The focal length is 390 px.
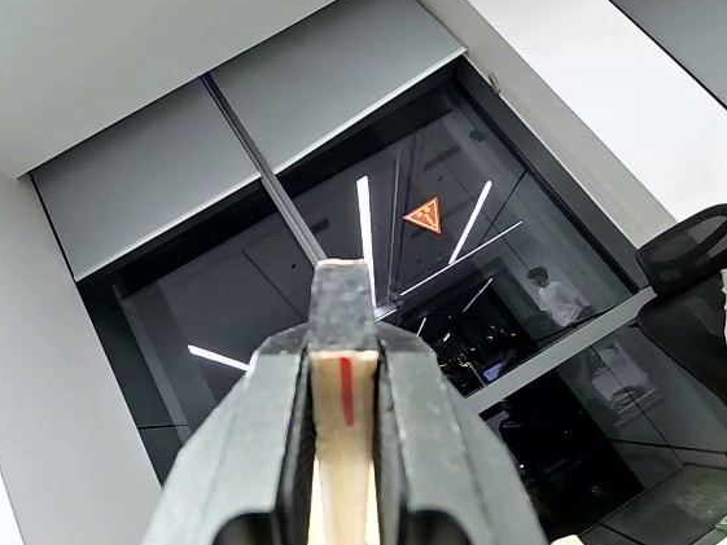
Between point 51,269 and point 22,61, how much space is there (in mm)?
758

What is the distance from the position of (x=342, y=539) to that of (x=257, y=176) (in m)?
1.76

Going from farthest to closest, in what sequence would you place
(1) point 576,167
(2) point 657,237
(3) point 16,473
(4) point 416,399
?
(1) point 576,167
(2) point 657,237
(3) point 16,473
(4) point 416,399

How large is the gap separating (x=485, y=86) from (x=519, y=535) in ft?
6.73

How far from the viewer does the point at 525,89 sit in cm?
167.0

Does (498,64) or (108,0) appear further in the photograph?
(498,64)

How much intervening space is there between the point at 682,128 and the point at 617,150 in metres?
0.24

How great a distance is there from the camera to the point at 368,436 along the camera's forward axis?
3.26 inches

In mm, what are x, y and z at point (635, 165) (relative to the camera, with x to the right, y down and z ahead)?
(946, -369, 1466)

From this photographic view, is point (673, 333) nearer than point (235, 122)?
Yes

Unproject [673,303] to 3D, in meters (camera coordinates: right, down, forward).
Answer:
(0.874, 0.091, 1.158)

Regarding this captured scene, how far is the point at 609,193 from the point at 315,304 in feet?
5.88

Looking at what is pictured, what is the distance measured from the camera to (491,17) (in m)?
1.65

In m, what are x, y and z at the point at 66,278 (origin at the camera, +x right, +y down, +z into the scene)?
(-1.282, 0.028, 1.644)

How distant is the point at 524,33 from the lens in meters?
1.63

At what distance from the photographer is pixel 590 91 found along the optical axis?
5.087 ft

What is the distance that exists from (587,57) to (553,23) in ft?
0.62

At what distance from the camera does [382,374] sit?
0.238 ft

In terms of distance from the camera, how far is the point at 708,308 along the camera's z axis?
108.8 cm

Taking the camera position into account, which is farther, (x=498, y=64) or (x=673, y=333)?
(x=498, y=64)

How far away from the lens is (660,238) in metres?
1.21

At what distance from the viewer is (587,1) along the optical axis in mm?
1648

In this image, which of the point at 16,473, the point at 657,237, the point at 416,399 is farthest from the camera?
the point at 657,237
